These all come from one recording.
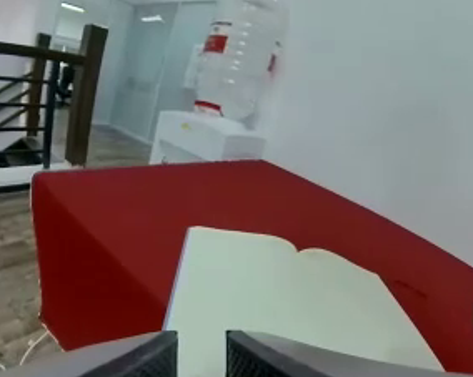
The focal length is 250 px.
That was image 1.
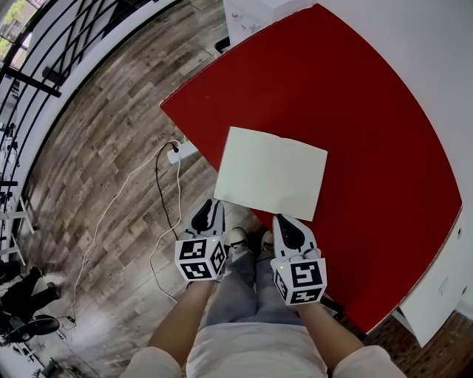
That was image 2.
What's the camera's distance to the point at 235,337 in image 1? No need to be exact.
95 mm
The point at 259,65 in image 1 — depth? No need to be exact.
793 mm
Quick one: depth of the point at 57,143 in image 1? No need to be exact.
2758 mm
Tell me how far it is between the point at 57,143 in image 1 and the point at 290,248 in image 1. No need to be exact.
3463 mm
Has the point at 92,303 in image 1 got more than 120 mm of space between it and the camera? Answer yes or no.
yes
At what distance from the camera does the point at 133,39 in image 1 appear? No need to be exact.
4109 mm
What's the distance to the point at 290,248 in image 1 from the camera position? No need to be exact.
326 mm
